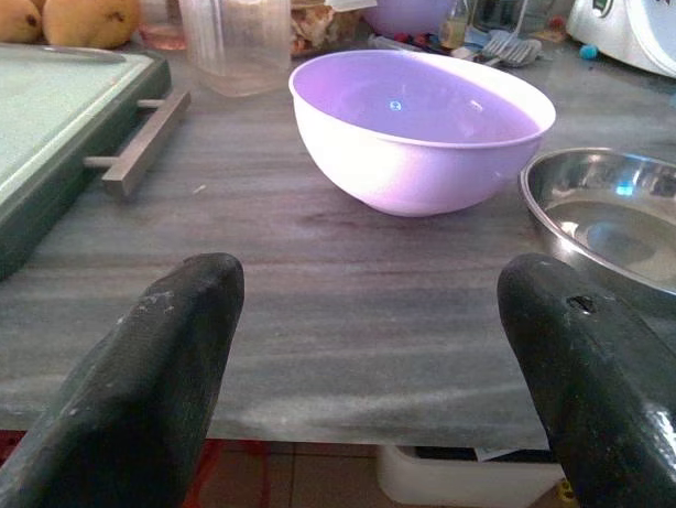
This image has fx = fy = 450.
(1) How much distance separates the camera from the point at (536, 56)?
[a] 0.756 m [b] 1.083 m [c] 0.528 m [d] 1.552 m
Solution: [c]
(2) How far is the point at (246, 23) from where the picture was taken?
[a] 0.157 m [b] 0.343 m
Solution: [b]
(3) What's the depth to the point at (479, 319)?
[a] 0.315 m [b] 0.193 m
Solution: [b]
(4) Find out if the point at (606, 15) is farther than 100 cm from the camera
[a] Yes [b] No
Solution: [b]
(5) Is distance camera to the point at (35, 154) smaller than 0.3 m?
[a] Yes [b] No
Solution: [a]
